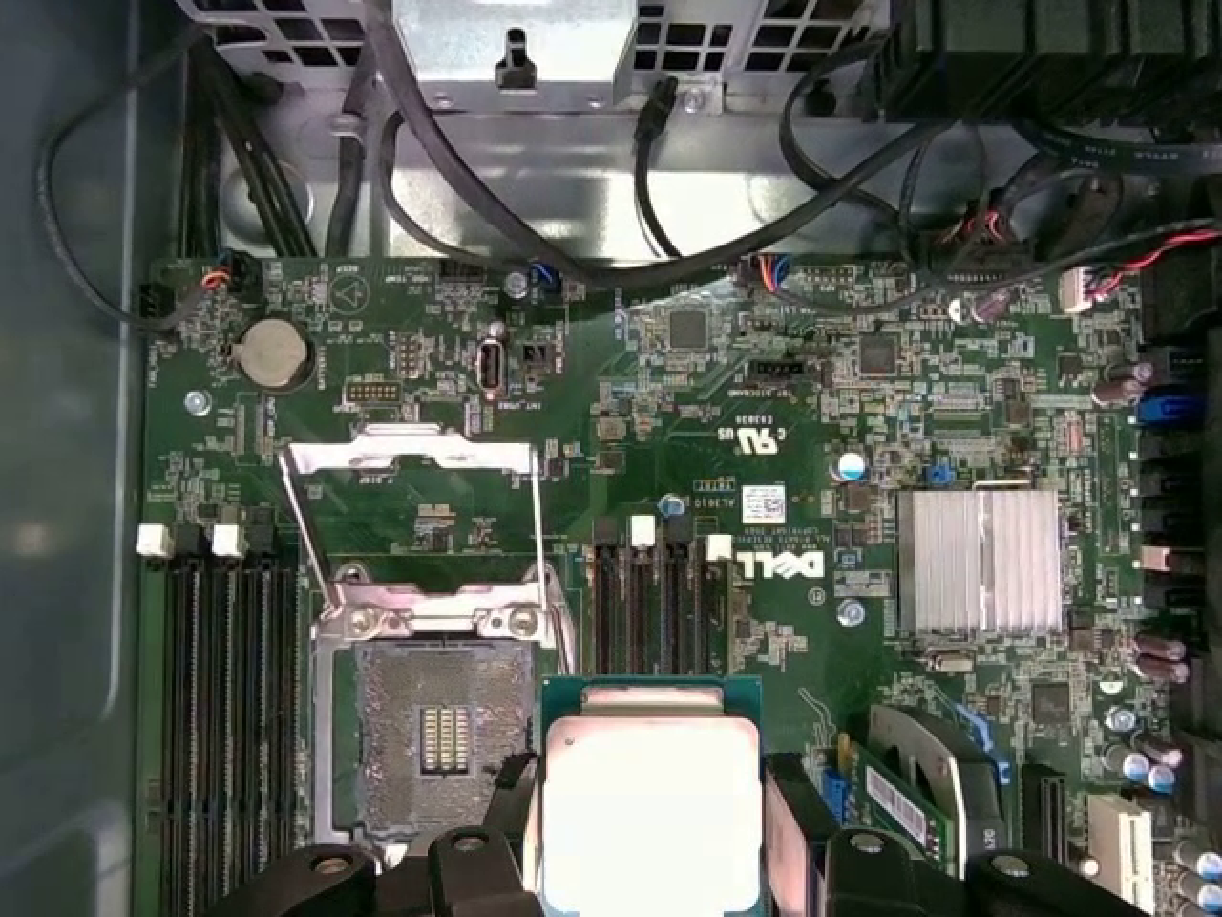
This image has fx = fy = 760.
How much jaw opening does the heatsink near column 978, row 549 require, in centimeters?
The heatsink near column 978, row 549: about 4.6cm.
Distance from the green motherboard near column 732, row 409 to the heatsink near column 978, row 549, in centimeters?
They're about 8.2cm apart.
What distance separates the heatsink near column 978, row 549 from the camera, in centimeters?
About 21.9cm from the camera.
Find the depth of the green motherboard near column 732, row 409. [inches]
Maybe 9.0in.
